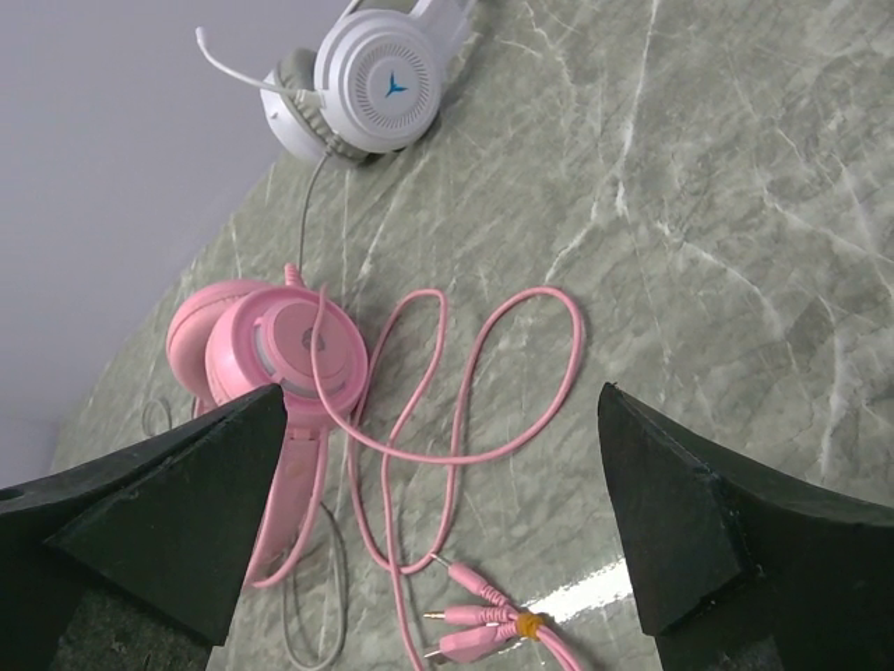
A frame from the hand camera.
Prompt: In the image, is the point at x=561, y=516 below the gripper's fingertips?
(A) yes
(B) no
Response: (A)

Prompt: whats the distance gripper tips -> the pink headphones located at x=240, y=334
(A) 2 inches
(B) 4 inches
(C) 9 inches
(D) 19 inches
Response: (C)

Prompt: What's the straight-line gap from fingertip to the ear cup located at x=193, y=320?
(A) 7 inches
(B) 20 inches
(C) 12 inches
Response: (C)

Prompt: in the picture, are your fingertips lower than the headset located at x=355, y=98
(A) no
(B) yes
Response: (B)

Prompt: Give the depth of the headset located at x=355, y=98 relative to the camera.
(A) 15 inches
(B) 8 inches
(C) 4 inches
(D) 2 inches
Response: (A)

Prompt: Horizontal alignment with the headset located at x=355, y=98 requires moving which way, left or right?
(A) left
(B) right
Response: (A)

